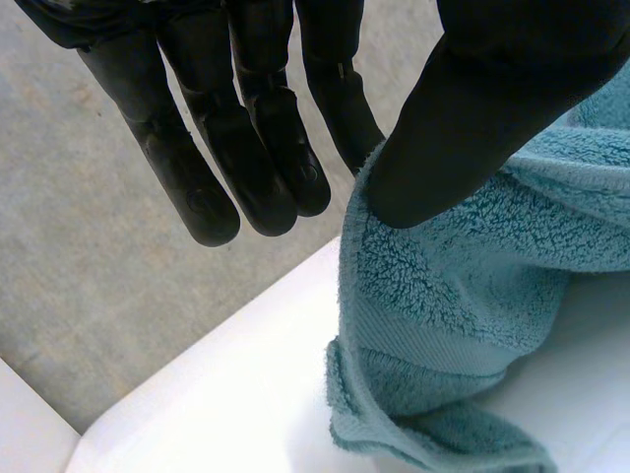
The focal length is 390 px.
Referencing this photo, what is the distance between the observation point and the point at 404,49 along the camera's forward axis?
0.712 meters

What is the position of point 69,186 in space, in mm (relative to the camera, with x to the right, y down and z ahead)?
(-370, -80, 575)

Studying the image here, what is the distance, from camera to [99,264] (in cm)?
59.8

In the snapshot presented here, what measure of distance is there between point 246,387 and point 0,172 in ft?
1.549

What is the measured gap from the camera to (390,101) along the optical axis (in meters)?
0.715

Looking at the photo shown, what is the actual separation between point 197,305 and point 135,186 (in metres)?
0.216

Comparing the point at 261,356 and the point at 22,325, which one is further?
the point at 22,325

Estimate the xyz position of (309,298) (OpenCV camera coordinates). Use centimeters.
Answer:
(-0.9, 7.9, 52.7)

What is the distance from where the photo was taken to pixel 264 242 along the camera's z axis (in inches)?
26.36

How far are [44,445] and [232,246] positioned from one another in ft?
1.239

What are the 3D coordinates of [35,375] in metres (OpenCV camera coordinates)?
(-0.429, 0.208, 0.586)

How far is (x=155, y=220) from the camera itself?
0.615m

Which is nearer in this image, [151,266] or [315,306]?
[315,306]

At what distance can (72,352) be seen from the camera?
23.56 inches

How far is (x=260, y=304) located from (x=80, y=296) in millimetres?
278

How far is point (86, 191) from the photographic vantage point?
0.582 m

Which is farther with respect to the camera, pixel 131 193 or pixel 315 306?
pixel 131 193

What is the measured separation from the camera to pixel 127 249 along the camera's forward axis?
0.607 meters

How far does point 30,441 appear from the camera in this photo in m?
0.506

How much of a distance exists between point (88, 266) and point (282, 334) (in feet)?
1.108

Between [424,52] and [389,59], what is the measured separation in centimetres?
7.8
